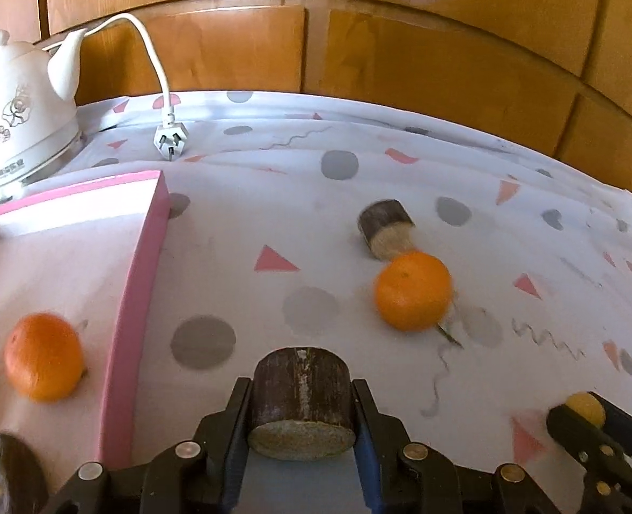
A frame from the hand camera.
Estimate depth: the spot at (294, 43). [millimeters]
333
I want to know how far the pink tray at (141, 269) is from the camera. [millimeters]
140
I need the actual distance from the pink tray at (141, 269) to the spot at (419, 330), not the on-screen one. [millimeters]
139
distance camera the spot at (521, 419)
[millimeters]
129
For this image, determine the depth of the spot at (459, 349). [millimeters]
159
